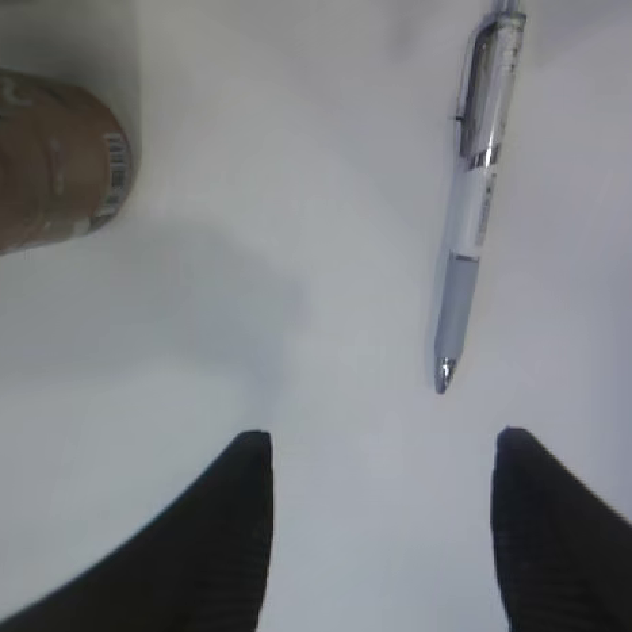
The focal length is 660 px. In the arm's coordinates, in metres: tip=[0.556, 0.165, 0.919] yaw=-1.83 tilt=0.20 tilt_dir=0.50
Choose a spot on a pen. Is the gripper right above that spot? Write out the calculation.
Pen: pixel (487, 88)
Where the gripper would land: (427, 302)
Gap right in the picture ≈ 0.019 m
Gap up in the picture ≈ 0.078 m
Picture right, in the arm's axes = (cos(yaw), sin(yaw)) = (cos(-1.83), sin(-1.83)) = (-0.256, -0.967)
Picture up, in the arm's axes = (-sin(yaw), cos(yaw)) = (0.967, -0.256)
Move = gap right · picture right + gap up · picture up = 0.019 · (-0.256, -0.967) + 0.078 · (0.967, -0.256) = (0.071, -0.038) m
New position = tip + move = (0.556, 0.165) + (0.071, -0.038) = (0.627, 0.127) m
Distance to move = √(0.071² + (-0.038)²) = 0.081 m
Lined up (within 0.02 m)? 0.081 ≥ 0.02, so no
